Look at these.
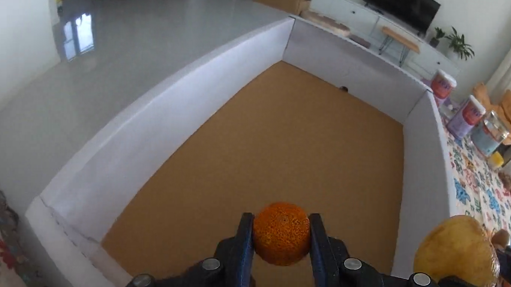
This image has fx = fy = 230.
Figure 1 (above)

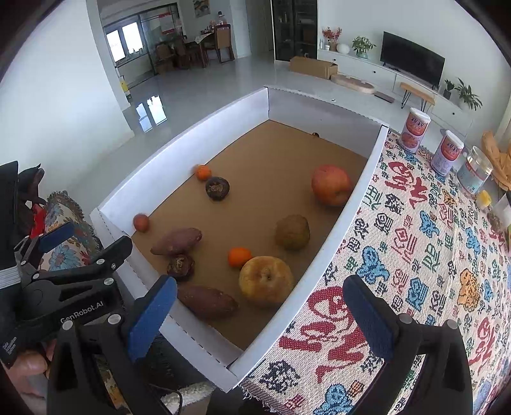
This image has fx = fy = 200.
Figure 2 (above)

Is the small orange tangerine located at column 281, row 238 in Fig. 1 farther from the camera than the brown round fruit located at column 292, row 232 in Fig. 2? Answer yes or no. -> no
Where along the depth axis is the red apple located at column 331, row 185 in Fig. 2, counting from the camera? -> roughly 27.8 centimetres
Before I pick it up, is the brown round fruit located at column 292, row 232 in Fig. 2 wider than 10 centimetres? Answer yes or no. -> no
